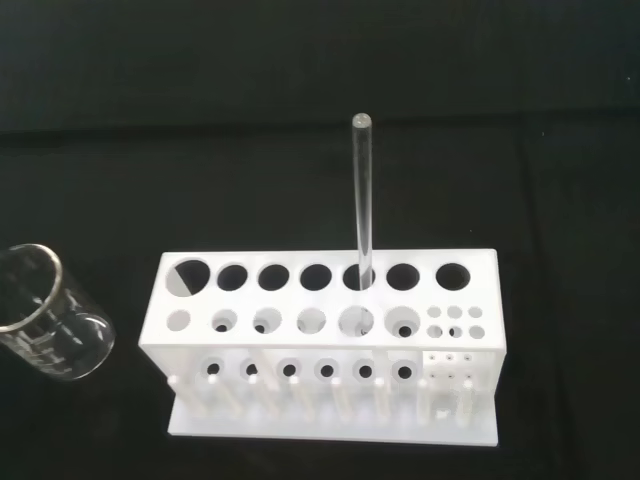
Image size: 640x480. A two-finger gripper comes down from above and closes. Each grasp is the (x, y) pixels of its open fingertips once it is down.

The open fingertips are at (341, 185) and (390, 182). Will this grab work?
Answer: Yes

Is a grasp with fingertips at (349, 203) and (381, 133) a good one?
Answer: No

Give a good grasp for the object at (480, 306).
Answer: [[320, 163], [414, 170]]

